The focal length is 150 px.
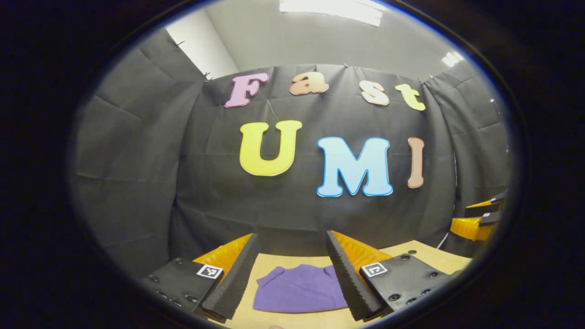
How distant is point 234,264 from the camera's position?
0.077m

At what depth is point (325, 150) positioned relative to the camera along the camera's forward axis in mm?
699

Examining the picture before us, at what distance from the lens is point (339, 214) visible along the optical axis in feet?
2.162

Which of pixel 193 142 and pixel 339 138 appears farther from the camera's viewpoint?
pixel 193 142

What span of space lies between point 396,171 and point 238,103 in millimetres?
1125

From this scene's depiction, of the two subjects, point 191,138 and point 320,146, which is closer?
point 320,146

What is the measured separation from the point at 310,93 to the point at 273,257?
1090 mm

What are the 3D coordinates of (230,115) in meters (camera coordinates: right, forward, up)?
(-0.413, 0.857, 0.402)

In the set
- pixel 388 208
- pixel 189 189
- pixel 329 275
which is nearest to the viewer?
pixel 329 275

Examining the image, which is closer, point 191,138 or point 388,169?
point 388,169

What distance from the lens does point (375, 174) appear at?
659mm

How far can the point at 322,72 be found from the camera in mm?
844

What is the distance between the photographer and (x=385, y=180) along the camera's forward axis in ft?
2.144

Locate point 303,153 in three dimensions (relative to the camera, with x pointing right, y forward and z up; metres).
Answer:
(0.057, 0.724, 0.082)

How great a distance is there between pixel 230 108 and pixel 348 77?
34.61 inches

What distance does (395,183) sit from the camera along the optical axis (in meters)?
0.654

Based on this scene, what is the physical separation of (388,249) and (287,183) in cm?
76.5

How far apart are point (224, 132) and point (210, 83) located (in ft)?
2.364

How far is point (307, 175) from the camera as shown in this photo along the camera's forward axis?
70.0 cm

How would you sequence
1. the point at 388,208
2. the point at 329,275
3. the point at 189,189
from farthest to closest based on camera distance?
the point at 189,189 > the point at 388,208 > the point at 329,275

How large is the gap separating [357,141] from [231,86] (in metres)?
1.042

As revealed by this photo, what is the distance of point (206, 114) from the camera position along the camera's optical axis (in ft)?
2.915

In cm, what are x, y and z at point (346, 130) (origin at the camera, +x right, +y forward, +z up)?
(29.2, 72.4, 22.8)
